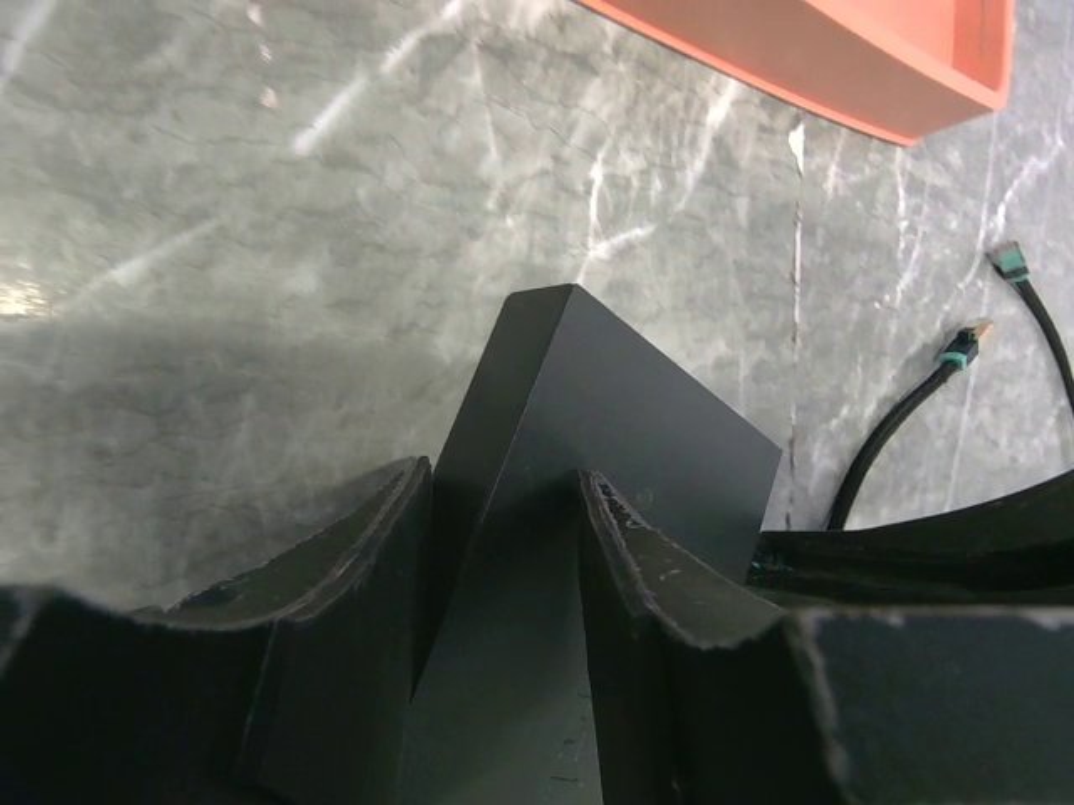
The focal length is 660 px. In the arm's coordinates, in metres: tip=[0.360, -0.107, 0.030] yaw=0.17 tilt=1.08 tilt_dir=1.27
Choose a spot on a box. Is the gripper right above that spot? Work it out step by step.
Box: pixel (588, 421)
Spot straight below the gripper: (508, 484)
Gap right in the image: about 0.016 m
Gap up in the image: about 0.014 m
Image right, in the arm's axes = (cos(yaw), sin(yaw)) = (cos(0.17), sin(0.17)) = (0.986, 0.169)
Image up, in the arm's axes = (-sin(yaw), cos(yaw)) = (-0.169, 0.986)
Move = gap right * image right + gap up * image up = 0.016 * (0.986, 0.169) + 0.014 * (-0.169, 0.986) = (0.013, 0.017) m
Target = tip + move = (0.360, -0.107) + (0.013, 0.017) = (0.373, -0.090) m
Length of the move = sqrt(0.013^2 + 0.017^2) = 0.021 m
Lined up (within 0.02 m)? 0.021 >= 0.02, so no
